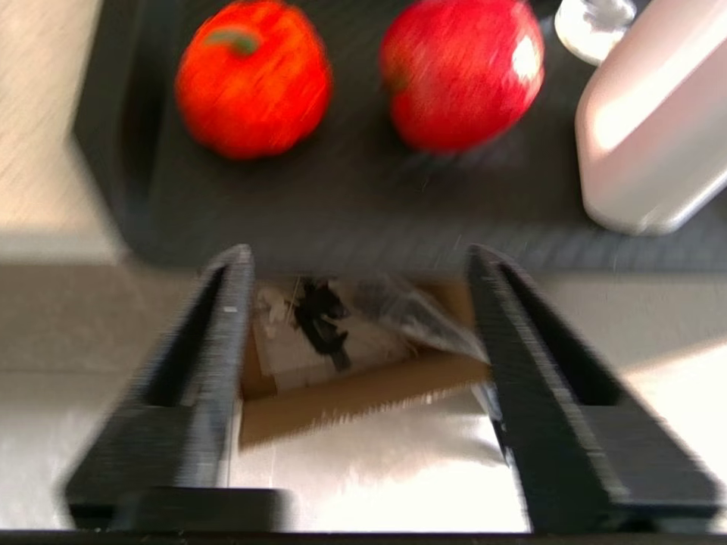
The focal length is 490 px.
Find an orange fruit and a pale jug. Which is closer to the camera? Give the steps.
Orange fruit: at (254, 75), depth ≈ 25.1 cm
Pale jug: at (673, 122), depth ≈ 21.5 cm
Comparison: 21.5 < 25.1
Closer to the camera: pale jug
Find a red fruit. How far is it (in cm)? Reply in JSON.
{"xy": [461, 73], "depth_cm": 23.6}
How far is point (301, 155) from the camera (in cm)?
30.2
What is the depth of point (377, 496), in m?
1.015
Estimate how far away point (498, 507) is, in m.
1.027
